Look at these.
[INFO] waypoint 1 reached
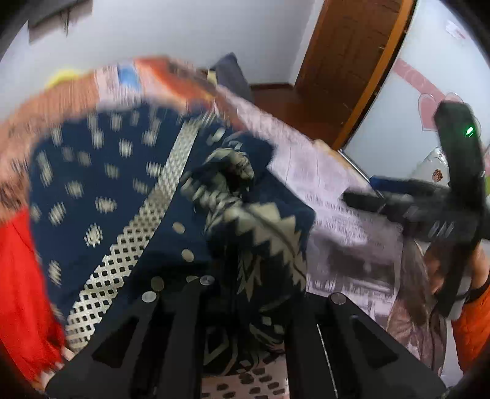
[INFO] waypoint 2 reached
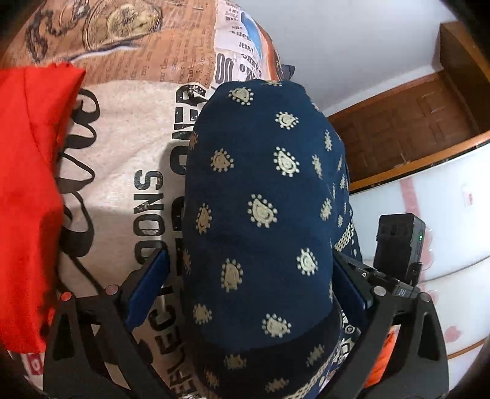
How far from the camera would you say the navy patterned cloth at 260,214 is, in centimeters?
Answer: From the viewpoint of this photo, the navy patterned cloth at 260,214 is 7.2 centimetres away.
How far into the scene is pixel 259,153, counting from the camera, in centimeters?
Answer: The camera is separated from pixel 259,153 by 7.6 centimetres.
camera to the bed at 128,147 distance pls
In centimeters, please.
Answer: The estimated depth of the bed at 128,147 from the camera is 12.6 centimetres.
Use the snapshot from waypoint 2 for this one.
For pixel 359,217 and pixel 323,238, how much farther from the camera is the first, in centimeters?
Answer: The depth offset of pixel 359,217 relative to pixel 323,238 is 101.6 centimetres.
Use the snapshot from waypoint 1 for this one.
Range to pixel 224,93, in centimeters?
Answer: Looking through the camera, pixel 224,93 is about 47.0 centimetres away.
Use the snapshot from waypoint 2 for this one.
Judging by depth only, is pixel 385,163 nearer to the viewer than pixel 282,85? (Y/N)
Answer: N
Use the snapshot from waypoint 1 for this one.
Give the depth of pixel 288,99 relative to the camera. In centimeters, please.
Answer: Looking through the camera, pixel 288,99 is about 175.3 centimetres away.
